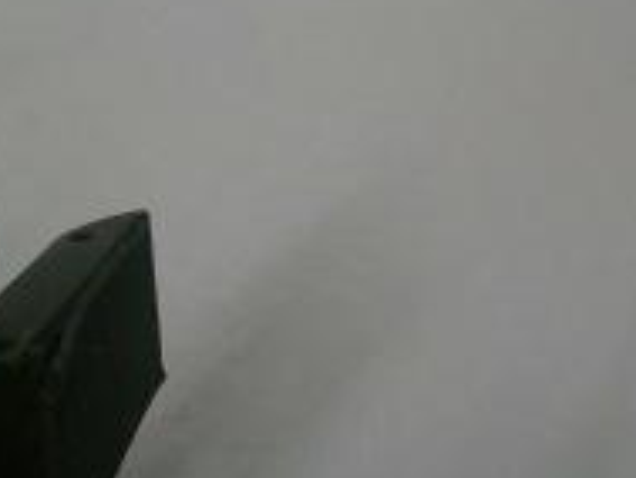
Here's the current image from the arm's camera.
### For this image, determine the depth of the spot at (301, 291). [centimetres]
15.9

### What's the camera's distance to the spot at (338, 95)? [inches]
7.3

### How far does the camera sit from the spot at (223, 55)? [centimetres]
18.2

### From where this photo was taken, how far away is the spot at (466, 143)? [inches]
7.4

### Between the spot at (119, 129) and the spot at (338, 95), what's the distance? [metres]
0.054

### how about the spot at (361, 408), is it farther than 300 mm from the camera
no

